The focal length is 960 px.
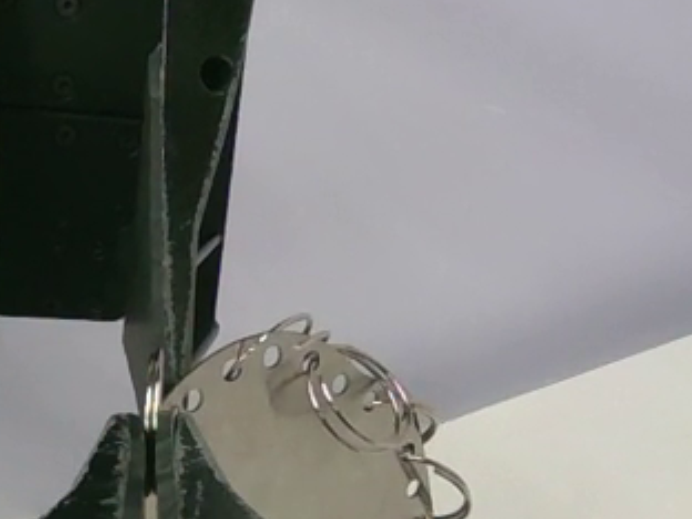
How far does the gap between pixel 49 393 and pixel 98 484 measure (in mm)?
711

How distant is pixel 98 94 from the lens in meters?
0.215

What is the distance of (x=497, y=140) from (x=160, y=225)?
659mm

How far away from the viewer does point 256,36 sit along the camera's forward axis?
716 mm

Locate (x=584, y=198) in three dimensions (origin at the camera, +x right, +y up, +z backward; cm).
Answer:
(19.6, 5.0, -87.0)

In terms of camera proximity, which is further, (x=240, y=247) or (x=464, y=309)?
(x=464, y=309)

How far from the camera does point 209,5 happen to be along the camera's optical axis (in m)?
0.212

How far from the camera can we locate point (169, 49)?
0.207 m

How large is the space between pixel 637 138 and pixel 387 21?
253 millimetres

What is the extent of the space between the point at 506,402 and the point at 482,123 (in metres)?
0.239

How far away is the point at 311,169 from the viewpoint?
0.772 meters

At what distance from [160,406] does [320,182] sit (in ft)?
2.029

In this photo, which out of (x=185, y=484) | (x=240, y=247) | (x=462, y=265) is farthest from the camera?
(x=462, y=265)

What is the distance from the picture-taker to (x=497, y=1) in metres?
0.772

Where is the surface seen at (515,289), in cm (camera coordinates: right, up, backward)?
(14.3, -2.7, -88.2)

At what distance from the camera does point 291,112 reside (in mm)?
747

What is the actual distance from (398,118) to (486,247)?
0.483 ft

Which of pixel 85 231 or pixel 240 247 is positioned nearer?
pixel 85 231

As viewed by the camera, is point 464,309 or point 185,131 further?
point 464,309

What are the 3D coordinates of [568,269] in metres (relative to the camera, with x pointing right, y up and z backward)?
(0.189, -0.010, -0.893)

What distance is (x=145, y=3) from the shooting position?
0.213m

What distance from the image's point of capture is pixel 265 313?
0.807m

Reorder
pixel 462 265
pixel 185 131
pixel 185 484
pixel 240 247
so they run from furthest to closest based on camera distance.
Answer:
pixel 462 265 > pixel 240 247 > pixel 185 131 > pixel 185 484
